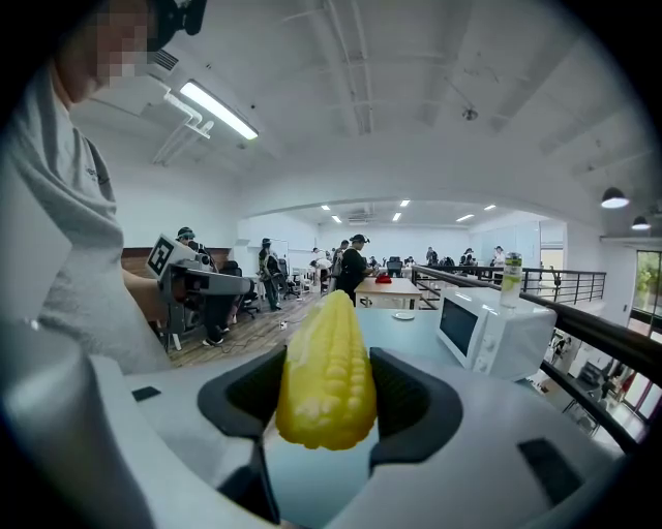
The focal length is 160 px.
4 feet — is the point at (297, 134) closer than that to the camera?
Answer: no
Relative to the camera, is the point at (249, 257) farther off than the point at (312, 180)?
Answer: yes
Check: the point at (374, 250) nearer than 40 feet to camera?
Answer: yes
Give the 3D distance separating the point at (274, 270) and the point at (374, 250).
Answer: ~13.9 feet
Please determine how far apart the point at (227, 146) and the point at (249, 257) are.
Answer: ~8.0 feet
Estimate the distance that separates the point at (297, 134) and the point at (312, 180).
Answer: ~3.0 feet
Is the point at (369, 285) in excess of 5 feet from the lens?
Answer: yes
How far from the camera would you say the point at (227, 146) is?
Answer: ~6.7 feet
